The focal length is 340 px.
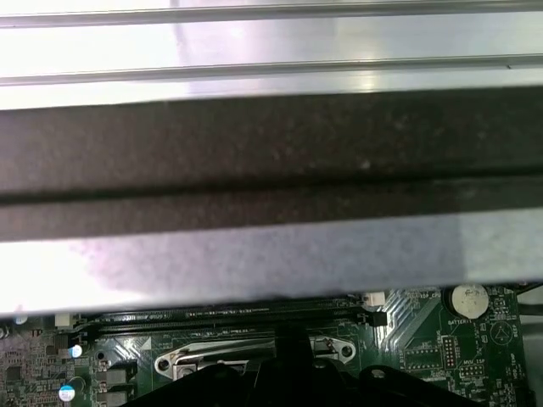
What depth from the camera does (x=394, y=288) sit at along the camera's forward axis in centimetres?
3.0

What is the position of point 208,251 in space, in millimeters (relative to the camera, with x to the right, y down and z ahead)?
(-6, 4, 30)

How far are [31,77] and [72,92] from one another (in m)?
0.026

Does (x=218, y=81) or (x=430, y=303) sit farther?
(x=218, y=81)

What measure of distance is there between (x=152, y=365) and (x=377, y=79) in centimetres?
21.3

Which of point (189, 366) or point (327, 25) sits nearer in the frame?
point (189, 366)

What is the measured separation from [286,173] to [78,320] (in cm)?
16.8

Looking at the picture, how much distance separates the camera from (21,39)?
204mm

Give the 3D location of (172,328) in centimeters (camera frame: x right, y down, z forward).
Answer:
(-5.1, 6.2, 17.2)

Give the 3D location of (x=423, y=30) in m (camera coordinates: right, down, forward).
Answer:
(0.099, -0.116, 0.217)

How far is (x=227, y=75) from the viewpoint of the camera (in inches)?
8.30

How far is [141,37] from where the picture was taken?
0.683ft

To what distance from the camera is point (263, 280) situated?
3.0 centimetres

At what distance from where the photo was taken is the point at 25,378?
0.549ft

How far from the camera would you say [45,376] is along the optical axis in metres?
0.168

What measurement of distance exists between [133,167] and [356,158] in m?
0.019

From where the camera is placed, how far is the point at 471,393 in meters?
0.175

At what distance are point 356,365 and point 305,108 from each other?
0.175 metres

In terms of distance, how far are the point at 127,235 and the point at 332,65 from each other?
0.700 ft

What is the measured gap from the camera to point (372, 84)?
0.215m

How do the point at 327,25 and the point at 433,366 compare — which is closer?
the point at 433,366
